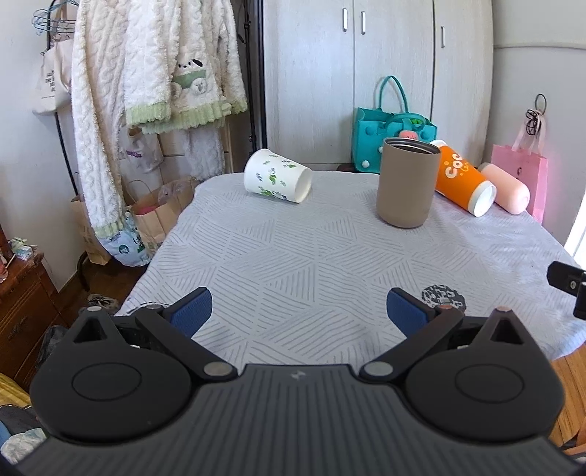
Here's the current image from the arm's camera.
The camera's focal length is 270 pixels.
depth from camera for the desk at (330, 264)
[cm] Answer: approx. 27.6 cm
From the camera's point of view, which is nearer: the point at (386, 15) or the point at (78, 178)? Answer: the point at (386, 15)
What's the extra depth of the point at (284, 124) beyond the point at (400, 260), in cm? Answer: approx. 72.2 cm
